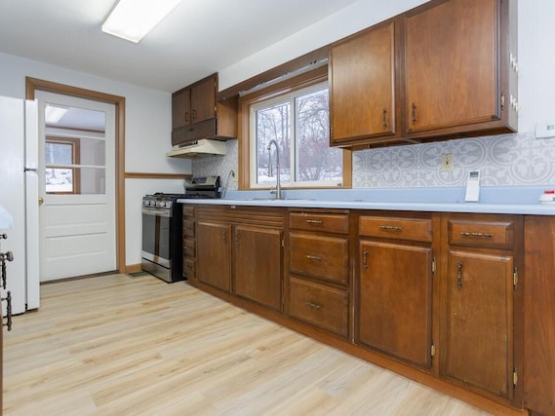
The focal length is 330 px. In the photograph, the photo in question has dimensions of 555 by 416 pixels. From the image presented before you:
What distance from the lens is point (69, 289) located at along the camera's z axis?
3.38 meters

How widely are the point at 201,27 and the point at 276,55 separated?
653 millimetres

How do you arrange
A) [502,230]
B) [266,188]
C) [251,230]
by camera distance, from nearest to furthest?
[502,230] → [251,230] → [266,188]

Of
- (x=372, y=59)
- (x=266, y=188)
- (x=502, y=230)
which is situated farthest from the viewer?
(x=266, y=188)

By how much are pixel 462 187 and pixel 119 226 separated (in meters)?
3.67

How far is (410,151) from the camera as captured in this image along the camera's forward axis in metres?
2.25

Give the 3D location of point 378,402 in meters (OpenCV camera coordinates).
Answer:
(0.47, 0.90, 1.54)

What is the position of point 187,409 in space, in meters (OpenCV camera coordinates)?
(-0.40, 0.90, 1.50)

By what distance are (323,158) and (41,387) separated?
2.42m

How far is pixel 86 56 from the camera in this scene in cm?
327

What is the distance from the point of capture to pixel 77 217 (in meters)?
3.82

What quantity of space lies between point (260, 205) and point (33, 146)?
1819mm

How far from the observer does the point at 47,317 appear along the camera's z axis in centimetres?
264

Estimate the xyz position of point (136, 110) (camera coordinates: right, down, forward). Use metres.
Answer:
(-1.73, -1.19, 4.11)

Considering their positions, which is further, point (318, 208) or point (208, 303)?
point (208, 303)

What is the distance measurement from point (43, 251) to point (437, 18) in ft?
13.5

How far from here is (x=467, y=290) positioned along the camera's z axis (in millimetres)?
1483

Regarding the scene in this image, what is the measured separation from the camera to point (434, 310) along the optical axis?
158 cm

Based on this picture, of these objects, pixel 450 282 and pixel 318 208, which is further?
pixel 318 208

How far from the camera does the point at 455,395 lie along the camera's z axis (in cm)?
156

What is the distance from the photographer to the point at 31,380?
1737 millimetres

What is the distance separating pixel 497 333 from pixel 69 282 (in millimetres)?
3937

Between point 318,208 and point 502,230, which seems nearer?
point 502,230
